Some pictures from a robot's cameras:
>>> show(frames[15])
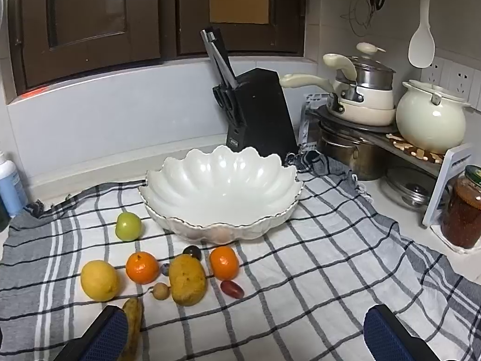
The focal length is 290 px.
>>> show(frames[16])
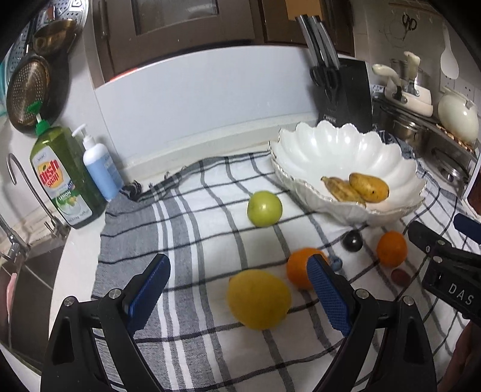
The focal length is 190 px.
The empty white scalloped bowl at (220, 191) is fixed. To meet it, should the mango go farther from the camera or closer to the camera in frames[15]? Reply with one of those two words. Farther
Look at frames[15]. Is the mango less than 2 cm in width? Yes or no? No
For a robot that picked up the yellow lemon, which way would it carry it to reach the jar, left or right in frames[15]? Right
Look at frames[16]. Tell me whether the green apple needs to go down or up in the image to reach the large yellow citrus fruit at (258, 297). Down
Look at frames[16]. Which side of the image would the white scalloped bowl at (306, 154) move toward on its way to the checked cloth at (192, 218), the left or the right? Left
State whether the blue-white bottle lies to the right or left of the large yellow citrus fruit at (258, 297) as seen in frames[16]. Left
